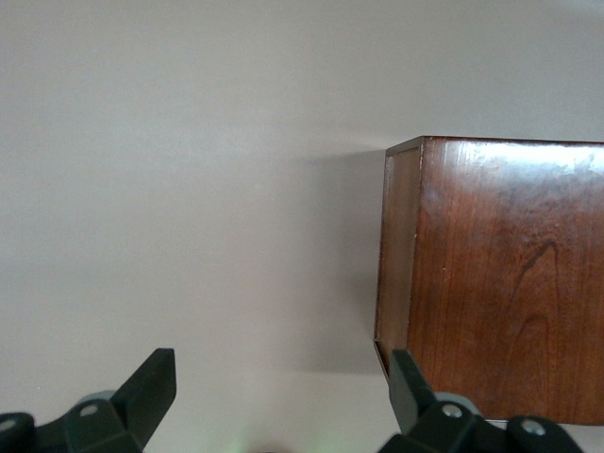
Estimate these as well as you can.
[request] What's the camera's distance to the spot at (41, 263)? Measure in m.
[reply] 0.655
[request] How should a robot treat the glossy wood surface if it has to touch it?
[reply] It should use gentle contact and avoid scraping the hard gripper fingers along it, so the shiny finish isn't scratched.
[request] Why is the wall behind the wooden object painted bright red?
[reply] The wall isn't bright red; it is a plain pale greyish or off-white colour.
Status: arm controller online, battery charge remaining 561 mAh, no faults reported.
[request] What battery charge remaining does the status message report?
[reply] The status message reports 561 mAh of battery charge remaining.
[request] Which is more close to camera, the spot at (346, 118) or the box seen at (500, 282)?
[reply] box seen at (500, 282)
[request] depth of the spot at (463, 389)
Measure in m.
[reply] 0.447
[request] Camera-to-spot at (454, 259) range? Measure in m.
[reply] 0.425
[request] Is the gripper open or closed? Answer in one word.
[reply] Open
